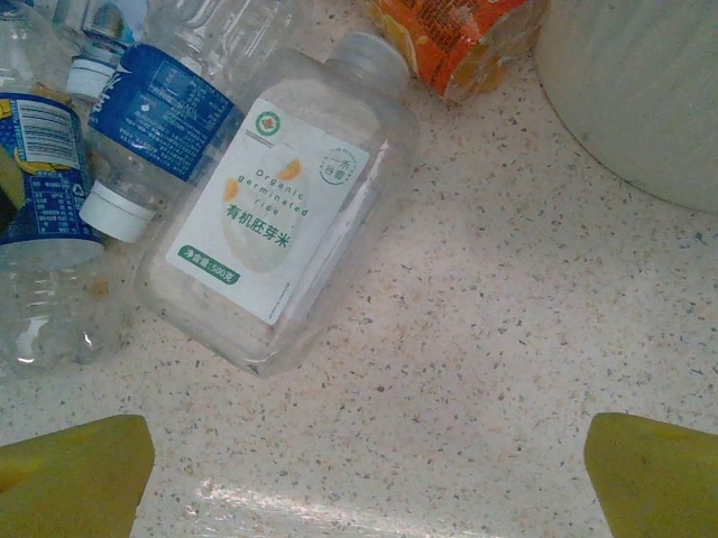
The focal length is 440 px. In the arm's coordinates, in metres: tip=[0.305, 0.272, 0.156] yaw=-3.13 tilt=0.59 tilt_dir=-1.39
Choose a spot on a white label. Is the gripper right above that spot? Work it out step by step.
White label: at (260, 219)
Going straight down, the gripper lands at: (396, 371)
Error right in the image ≈ -0.056 m
Error up in the image ≈ 0.071 m
Image right, in the arm's axes = (cos(yaw), sin(yaw)) = (cos(-3.13), sin(-3.13)) = (-1.000, -0.012)
Image up, in the arm's axes = (-sin(yaw), cos(yaw)) = (0.012, -1.000)
Move = error right × image right + error up × image up = -0.056 × (-1.000, -0.012) + 0.071 × (0.012, -1.000) = (0.057, -0.070) m
Target = tip + move = (0.305, 0.272) + (0.057, -0.070) = (0.362, 0.202) m
Distance to move = √(0.057² + (-0.070)²) = 0.090 m
Lined up (within 0.02 m)? 0.090 ≥ 0.02, so no
